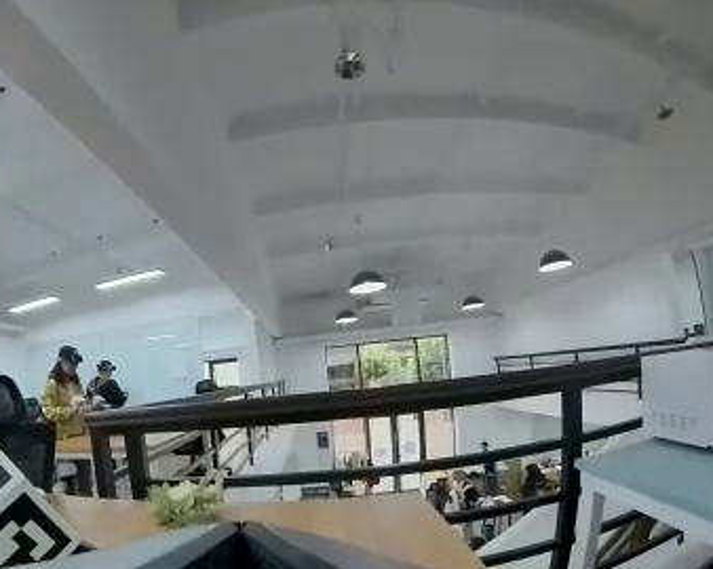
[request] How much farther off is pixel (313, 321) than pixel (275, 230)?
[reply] roughly 1.60 meters
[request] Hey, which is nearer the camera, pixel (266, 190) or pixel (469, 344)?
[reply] pixel (266, 190)
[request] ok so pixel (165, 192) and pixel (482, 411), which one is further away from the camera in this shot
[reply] pixel (482, 411)
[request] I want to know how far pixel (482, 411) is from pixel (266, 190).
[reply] roughly 6.85 meters
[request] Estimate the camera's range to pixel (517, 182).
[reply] roughly 5.43 meters
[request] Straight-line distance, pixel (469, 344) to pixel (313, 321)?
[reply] roughly 3.56 meters
